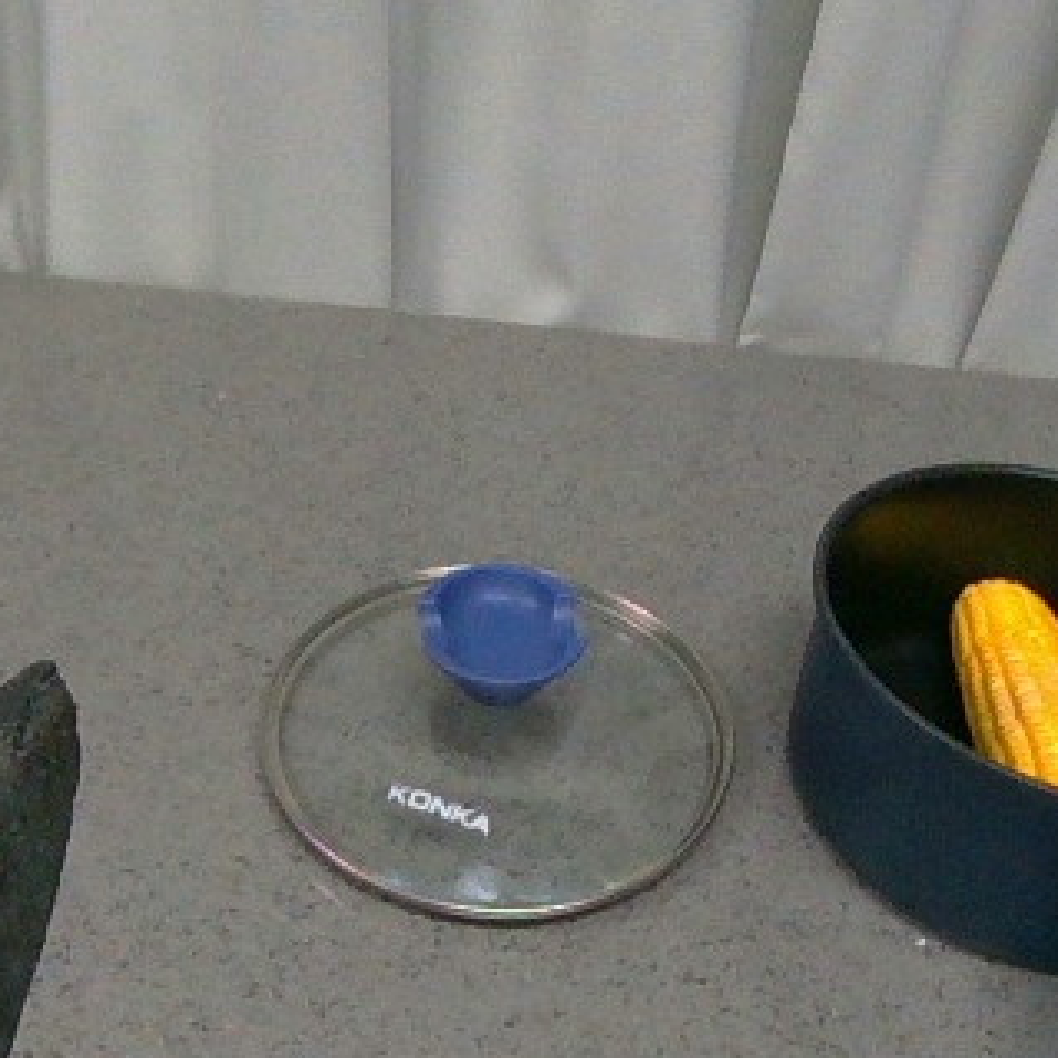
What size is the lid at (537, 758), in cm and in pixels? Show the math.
Real size ≈ 16.6 cm
Edge pixels: (279, 673), (710, 816)
Size in pixels = √((710 - 279)² + (816 - 673)²) = 454 px
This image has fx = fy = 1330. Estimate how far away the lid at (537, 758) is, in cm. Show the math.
Distance = focal length · real size / size in pixels = 1330 · 16.6 / 454 = 48.6 cm
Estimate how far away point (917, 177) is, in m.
0.682
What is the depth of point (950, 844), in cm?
39.3
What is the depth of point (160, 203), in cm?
73.7
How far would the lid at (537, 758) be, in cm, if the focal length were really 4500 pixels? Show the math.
Distance = focal length · real size / size in pixels = 4500 · 16.6 / 454 = 164.5 cm
